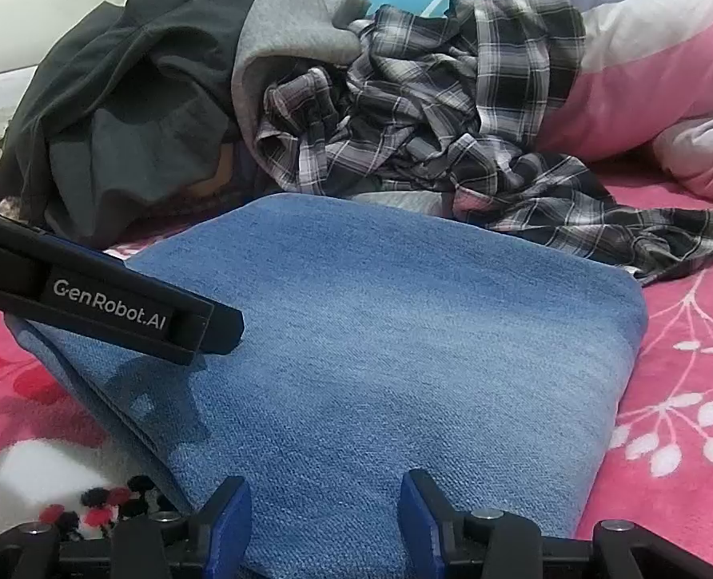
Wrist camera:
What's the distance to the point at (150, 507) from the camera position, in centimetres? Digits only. 18.9
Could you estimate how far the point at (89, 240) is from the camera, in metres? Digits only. 0.482
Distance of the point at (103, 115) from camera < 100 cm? Yes
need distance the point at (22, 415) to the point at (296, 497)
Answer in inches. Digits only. 6.7
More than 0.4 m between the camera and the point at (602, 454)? No
